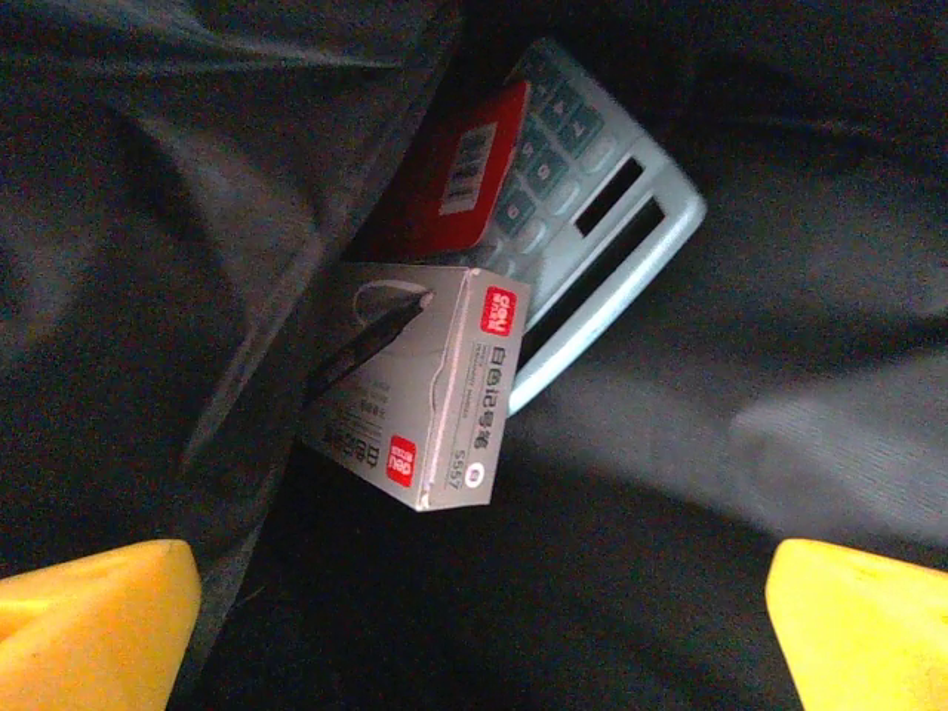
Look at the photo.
Range to the grey box near 415,393?
Answer:
The depth is 18.2 cm.
How far from the tips of my gripper is the pale calculator near 593,222?
Answer:
Around 11.5 cm to the pale calculator near 593,222.
Should the jaws be shifted right to match up with the grey box near 415,393? True or false?
Answer:
false
